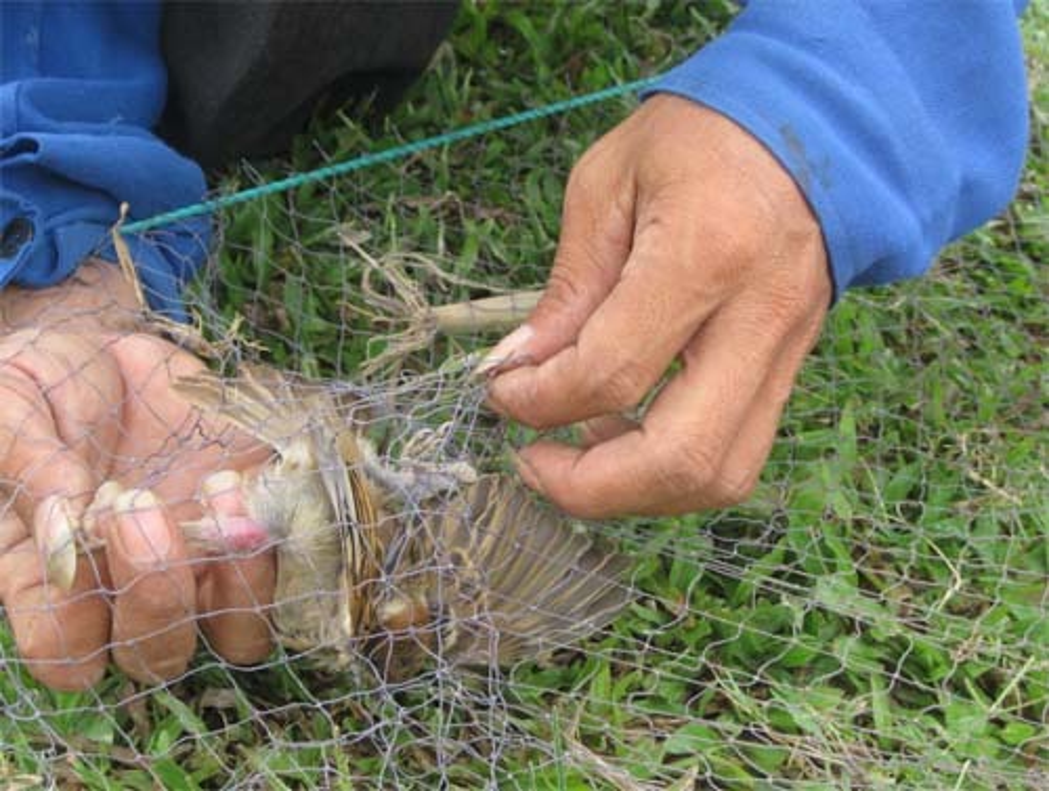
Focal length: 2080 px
Q: Depth estimate for the trapped bird near <405, 542>, please. Reply in plain English.
A: 47.5 cm or so.
